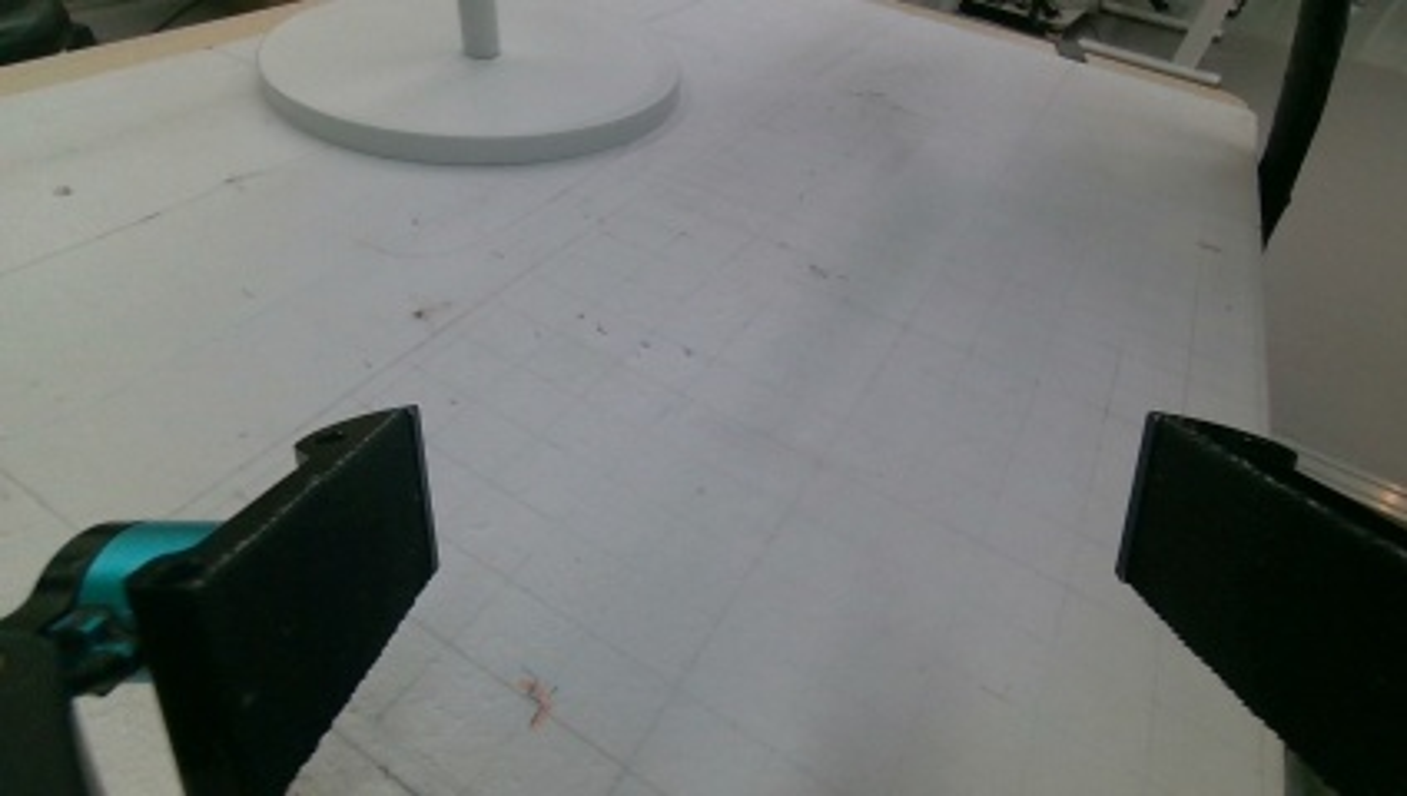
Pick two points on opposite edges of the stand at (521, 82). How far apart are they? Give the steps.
Actual size ≈ 19.4 cm
Edges: (263, 82), (678, 82)
Size in pixels = 678 - 263 = 415 px
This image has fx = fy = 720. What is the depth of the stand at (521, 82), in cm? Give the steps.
Distance = focal length × actual size / size in pixels = 720 × 19.4 / 415 = 33.7 cm
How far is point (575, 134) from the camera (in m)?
0.322
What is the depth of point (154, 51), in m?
0.360
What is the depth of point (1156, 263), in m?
0.318
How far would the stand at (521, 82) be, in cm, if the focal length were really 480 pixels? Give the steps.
Distance = focal length × actual size / size in pixels = 480 × 19.4 / 415 = 22.4 cm
